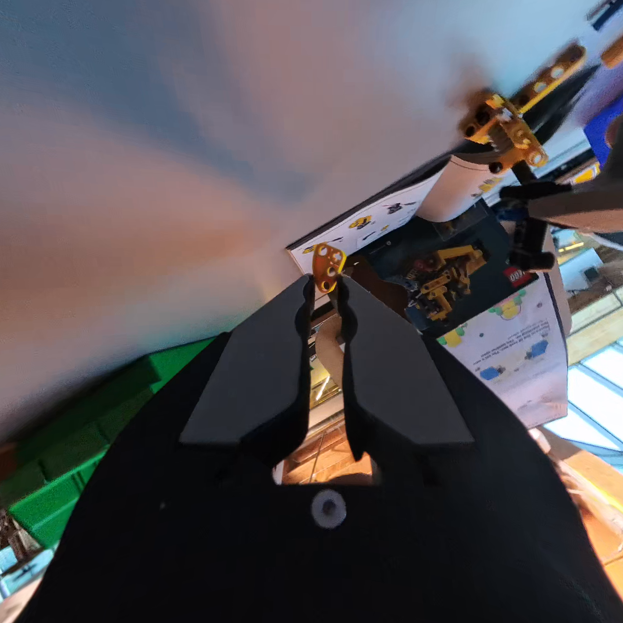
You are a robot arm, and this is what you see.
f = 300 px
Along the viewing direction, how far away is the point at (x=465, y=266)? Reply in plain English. In this image, the depth of the point at (x=465, y=266) is roughly 299mm.
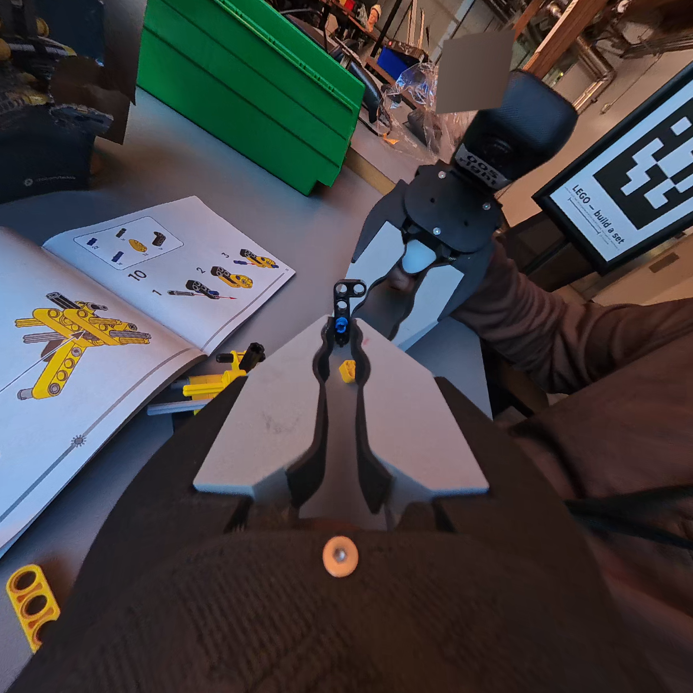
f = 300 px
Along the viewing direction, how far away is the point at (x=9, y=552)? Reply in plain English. In this image, the depth of the point at (x=9, y=552) is roughly 95mm.
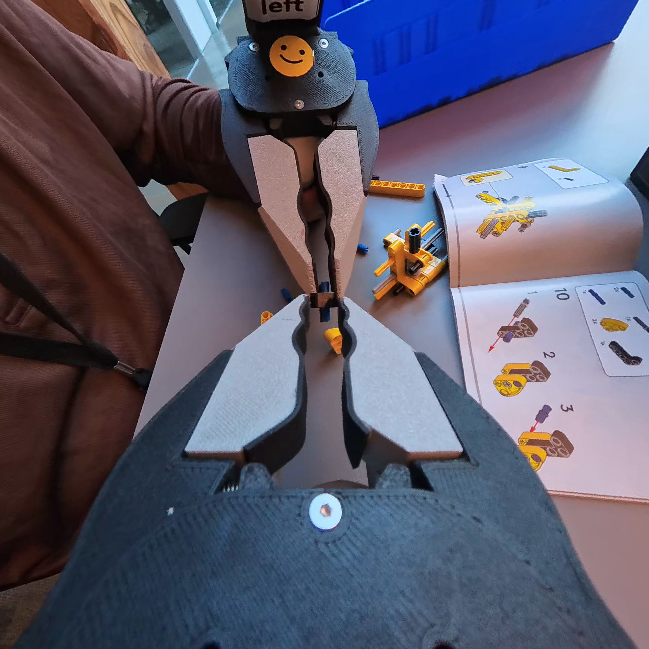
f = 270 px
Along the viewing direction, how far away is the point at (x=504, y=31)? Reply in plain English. In this image, the depth of the point at (x=504, y=31) is roughly 243mm.
